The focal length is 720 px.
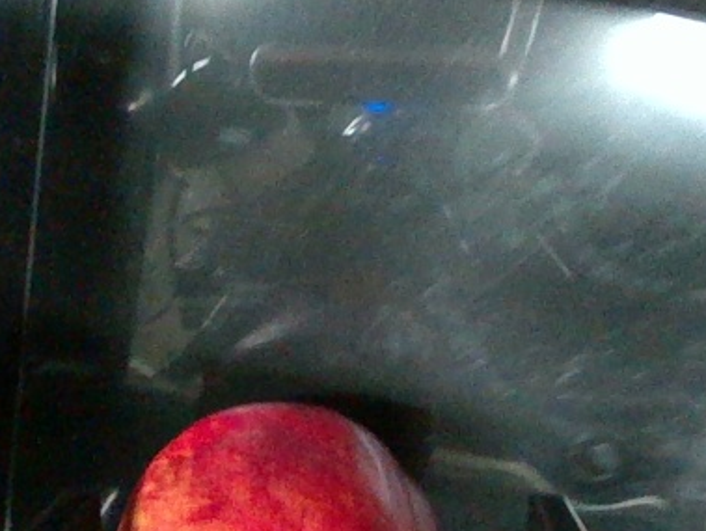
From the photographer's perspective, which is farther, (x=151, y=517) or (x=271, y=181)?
(x=271, y=181)

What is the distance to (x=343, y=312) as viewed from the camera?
0.175 meters

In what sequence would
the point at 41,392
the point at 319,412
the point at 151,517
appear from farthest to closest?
the point at 41,392
the point at 319,412
the point at 151,517

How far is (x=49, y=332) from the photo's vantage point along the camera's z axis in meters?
0.180

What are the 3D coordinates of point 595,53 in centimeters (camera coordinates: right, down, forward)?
(5.2, -4.6, 15.4)

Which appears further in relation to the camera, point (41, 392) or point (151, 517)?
point (41, 392)

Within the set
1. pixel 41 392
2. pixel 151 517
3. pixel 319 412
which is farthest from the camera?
pixel 41 392

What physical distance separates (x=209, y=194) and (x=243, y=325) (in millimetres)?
33

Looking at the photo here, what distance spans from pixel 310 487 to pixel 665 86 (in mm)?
112

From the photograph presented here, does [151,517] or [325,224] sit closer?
[151,517]

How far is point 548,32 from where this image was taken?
154 millimetres

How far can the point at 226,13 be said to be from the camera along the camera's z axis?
16.0 cm

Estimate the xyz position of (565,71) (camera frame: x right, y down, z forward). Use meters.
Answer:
(0.046, -0.042, 0.156)

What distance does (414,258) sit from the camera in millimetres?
171

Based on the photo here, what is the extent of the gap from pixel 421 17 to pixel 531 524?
0.357 ft

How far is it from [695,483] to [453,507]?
0.061 meters

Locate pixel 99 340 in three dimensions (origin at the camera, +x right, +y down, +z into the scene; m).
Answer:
(-0.063, 0.019, 0.180)

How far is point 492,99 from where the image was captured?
0.159m

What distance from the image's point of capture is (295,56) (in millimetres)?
161

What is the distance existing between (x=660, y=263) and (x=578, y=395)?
0.037 meters

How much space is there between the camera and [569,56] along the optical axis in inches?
6.10

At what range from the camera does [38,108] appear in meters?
0.164
